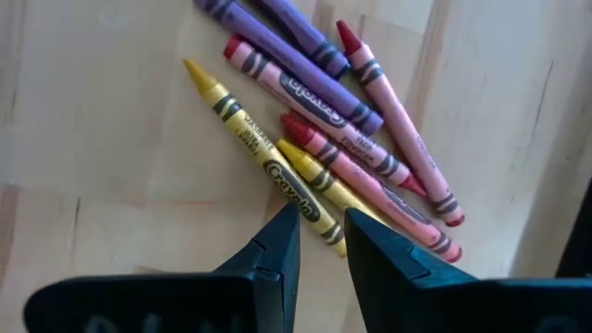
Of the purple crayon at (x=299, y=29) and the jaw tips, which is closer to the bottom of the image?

the jaw tips

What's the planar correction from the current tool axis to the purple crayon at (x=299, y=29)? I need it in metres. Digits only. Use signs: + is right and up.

-0.011, +0.064

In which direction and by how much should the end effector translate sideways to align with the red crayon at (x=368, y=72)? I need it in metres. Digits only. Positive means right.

+0.014

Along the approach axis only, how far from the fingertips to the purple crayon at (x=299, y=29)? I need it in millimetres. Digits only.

19

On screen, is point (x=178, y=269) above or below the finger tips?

below

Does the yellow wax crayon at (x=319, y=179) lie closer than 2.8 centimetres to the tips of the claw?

yes

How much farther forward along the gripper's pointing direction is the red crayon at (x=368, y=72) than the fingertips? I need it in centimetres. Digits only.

2.1

